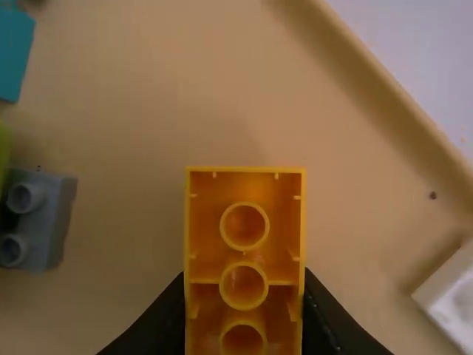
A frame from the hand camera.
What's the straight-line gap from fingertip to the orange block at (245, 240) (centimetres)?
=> around 2.3 centimetres
